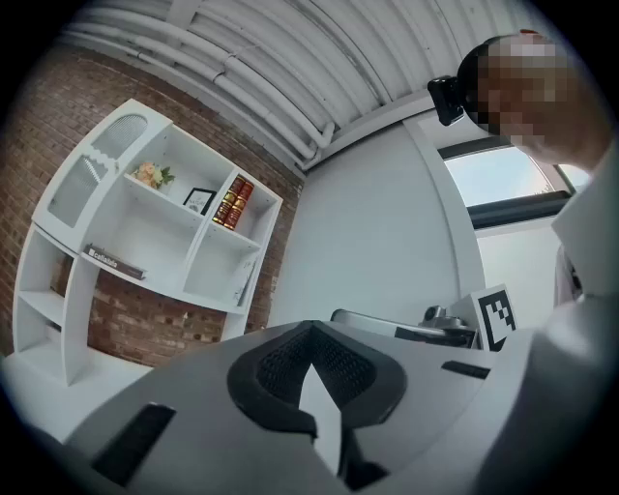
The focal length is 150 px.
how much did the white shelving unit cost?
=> the photo doesn't show what it cost, so i can't tell.
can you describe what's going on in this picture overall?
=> it's a wide, fisheye view of a room with a brick wall, a white shelving unit and a ceiling with white pipes. a person wearing something dark strapped to their head is on the right near a window, and dark gripper parts show at the bottom.
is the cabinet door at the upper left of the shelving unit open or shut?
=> it looks shut
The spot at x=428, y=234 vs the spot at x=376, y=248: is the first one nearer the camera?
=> yes
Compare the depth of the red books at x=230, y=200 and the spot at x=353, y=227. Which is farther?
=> the spot at x=353, y=227
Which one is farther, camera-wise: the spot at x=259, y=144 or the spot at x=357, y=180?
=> the spot at x=259, y=144
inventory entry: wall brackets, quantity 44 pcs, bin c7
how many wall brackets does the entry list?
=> it lists 44 pcs of wall brackets.
